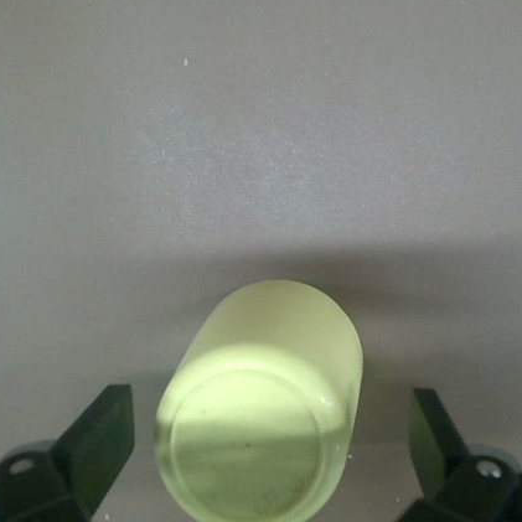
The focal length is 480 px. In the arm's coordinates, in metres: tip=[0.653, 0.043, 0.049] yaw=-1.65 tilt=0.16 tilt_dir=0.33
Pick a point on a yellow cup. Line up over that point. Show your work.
Yellow cup: pixel (257, 411)
Going straight down, the gripper lands at: (276, 401)
Error right in the picture ≈ -0.002 m
Error up in the picture ≈ 0.008 m (measured parallel to the ground, though from here the point appears below the landing spot)
Picture right, in the arm's axes = (cos(yaw), sin(yaw)) = (cos(-1.65), sin(-1.65)) = (-0.079, -0.997)
Picture up, in the arm's axes = (-sin(yaw), cos(yaw)) = (0.997, -0.079)
Move = error right × picture right + error up × picture up = -0.002 × (-0.079, -0.997) + 0.008 × (0.997, -0.079) = (0.008, 0.001) m
Goal = tip + move = (0.653, 0.043) + (0.008, 0.001) = (0.661, 0.044) m
Distance to move = √(0.008² + 0.001²) = 0.008 m
Already lined up (within 0.02 m)? 0.008 < 0.02, so yes
